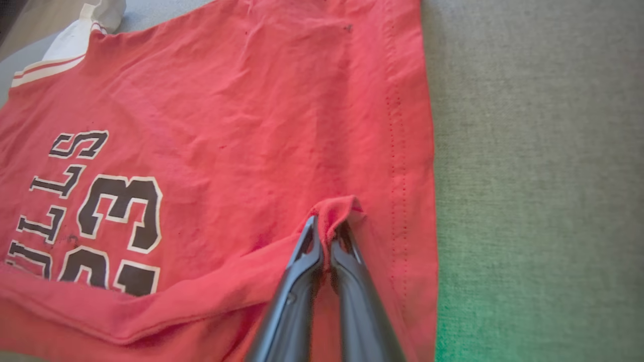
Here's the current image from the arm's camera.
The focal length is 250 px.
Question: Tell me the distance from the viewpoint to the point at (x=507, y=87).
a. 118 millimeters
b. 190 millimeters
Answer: a.

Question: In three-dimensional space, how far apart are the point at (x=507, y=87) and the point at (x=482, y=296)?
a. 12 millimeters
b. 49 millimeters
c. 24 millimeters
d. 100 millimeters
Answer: d.

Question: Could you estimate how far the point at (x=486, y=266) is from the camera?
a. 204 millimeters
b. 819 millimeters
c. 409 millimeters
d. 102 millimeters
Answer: d.

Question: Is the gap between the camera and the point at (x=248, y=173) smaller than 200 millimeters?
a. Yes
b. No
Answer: a.

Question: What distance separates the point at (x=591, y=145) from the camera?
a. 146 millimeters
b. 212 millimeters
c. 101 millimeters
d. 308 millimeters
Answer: c.

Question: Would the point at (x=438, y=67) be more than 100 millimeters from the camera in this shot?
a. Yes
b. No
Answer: a.

